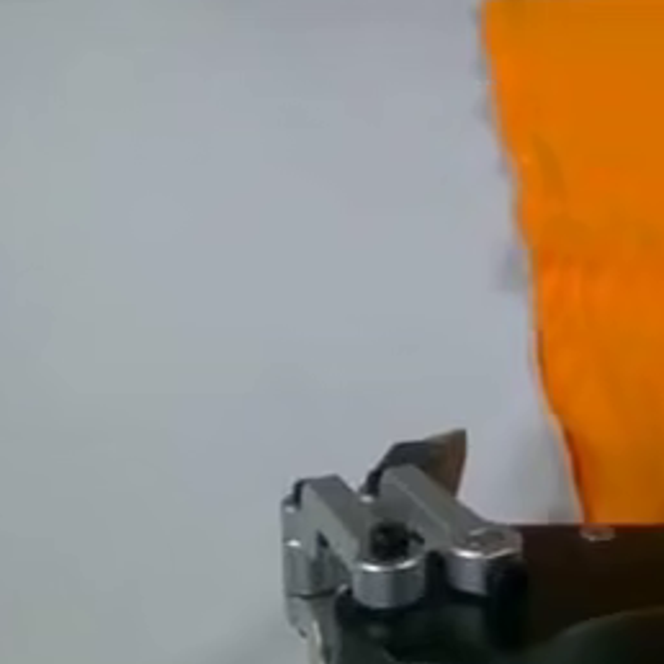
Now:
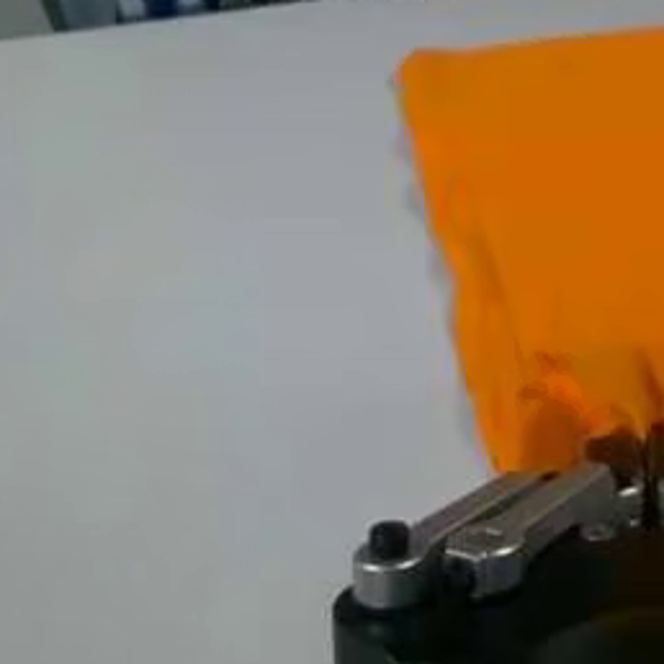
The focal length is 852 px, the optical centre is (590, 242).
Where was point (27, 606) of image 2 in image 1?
[42, 539]
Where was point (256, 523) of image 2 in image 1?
[278, 482]
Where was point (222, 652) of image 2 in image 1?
[229, 610]
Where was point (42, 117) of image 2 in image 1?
[117, 63]
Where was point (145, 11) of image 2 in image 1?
out of view
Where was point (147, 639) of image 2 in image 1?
[156, 588]
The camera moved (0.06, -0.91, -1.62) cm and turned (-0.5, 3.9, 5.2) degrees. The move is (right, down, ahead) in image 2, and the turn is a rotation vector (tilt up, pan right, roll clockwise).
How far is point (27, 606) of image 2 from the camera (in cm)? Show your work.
In image 1: (42, 539)
Lens distortion: too large to triangulate
Depth ~ 25.6 cm
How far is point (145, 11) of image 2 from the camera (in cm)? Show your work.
In image 1: out of view, so can't triangulate
Depth ~ 123.3 cm
